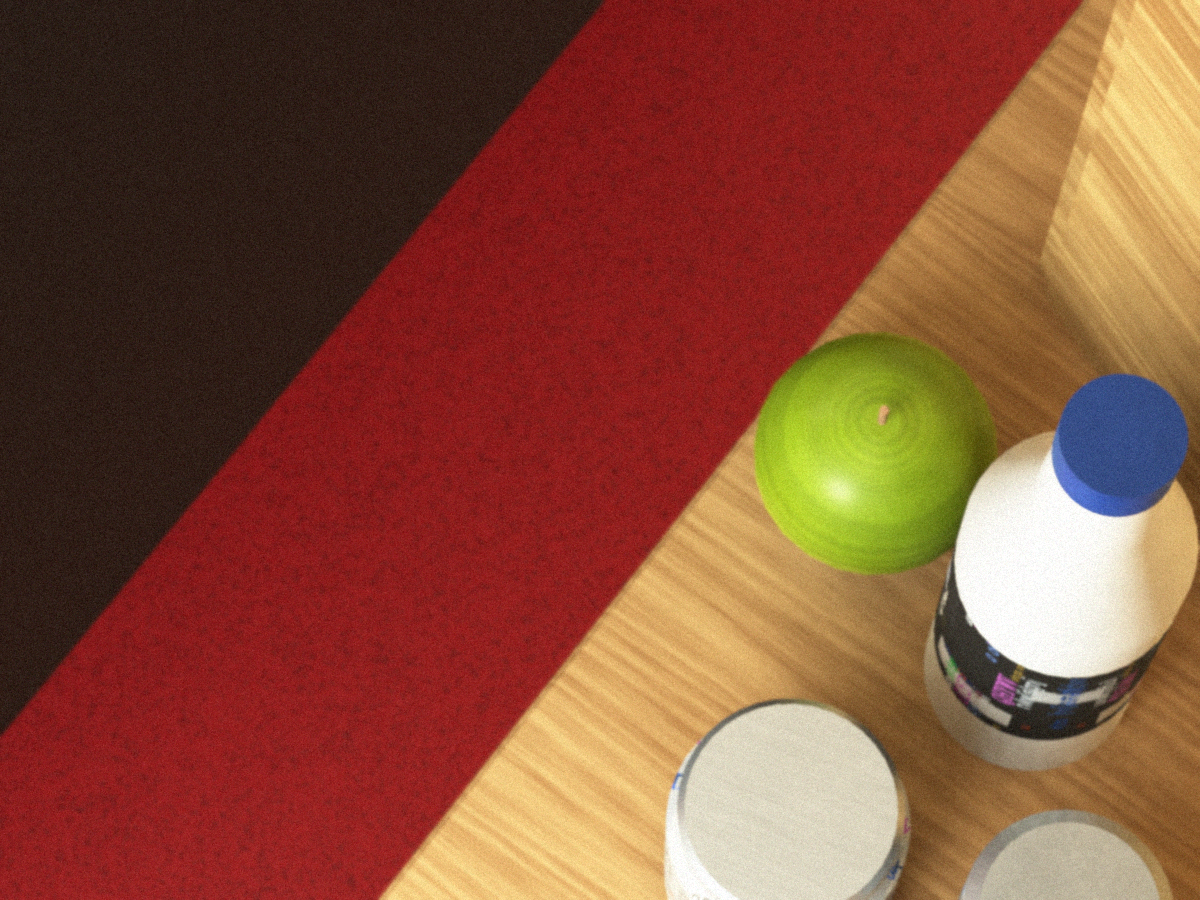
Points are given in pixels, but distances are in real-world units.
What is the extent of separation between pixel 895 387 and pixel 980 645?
0.096 meters

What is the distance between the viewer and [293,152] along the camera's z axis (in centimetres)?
185.2

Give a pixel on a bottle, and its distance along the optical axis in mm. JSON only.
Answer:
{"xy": [1064, 579], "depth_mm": 979}

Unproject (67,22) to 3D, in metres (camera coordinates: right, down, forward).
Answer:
(-0.202, -0.162, 1.511)

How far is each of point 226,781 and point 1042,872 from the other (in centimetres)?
108.9

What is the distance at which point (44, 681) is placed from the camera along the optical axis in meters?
2.049

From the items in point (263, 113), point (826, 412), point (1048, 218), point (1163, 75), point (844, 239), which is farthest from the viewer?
point (844, 239)

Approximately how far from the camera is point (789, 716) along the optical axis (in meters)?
1.044

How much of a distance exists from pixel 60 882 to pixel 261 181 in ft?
1.335

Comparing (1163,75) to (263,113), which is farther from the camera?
(263,113)

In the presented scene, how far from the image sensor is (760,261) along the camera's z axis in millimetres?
2115

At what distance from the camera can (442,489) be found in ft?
6.824

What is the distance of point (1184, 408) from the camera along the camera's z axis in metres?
1.112

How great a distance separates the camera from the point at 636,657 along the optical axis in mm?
1146

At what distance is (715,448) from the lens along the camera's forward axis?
6.841ft

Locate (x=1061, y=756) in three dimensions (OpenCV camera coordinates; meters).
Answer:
(0.130, 0.086, 1.122)

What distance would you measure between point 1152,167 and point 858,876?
19.8cm

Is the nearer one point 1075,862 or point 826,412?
point 1075,862
